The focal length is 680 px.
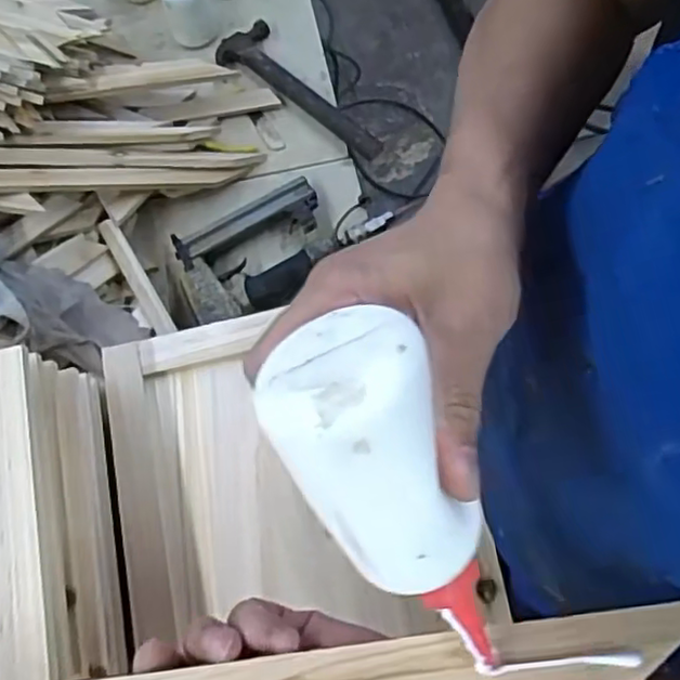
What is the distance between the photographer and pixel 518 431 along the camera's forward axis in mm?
371

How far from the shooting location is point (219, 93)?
828 millimetres

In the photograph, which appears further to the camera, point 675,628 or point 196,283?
point 196,283

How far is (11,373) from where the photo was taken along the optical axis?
1.446ft

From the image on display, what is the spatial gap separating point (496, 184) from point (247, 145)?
0.57 m

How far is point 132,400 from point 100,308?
0.776 feet

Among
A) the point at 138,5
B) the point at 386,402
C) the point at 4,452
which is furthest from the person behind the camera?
the point at 138,5

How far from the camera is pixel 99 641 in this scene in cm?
43.9

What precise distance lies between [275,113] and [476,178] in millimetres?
594

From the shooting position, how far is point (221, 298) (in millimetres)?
725

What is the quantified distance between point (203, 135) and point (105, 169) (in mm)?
117

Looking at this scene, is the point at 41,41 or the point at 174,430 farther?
the point at 41,41

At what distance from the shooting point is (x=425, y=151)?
1547mm

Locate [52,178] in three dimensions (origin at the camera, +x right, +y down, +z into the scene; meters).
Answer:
(-0.306, -0.176, 0.707)

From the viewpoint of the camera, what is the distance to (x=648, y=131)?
261mm

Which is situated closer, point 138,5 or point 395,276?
point 395,276

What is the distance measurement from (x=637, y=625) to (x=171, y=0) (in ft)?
2.65

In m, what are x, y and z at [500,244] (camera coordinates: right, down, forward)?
(0.067, -0.041, 0.277)

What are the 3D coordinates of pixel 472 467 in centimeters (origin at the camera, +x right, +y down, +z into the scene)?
(4.6, 4.1, 24.4)

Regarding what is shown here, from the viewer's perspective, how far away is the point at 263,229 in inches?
30.25

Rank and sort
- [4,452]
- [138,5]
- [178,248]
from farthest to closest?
1. [138,5]
2. [178,248]
3. [4,452]

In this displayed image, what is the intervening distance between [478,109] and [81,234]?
1.836ft

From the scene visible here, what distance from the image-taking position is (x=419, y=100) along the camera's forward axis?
5.229 ft
